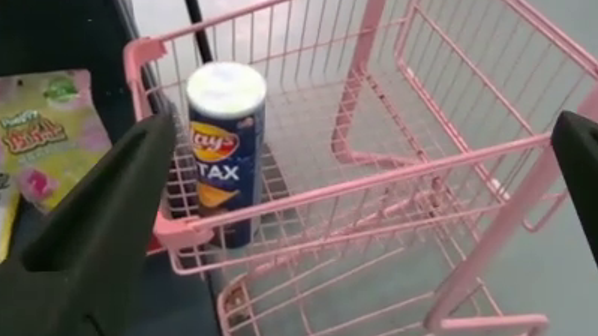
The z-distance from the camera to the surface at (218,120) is 400 millimetres.
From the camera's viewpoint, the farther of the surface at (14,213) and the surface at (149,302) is the surface at (149,302).
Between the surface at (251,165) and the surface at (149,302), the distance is 718 millimetres.
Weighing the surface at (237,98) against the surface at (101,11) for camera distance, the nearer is the surface at (237,98).
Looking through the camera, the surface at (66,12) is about 746 millimetres away.
